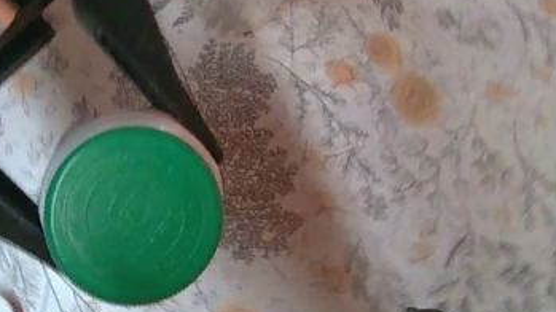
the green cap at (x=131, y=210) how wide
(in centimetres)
4 centimetres.
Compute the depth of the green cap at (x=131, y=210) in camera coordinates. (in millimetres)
133 millimetres.
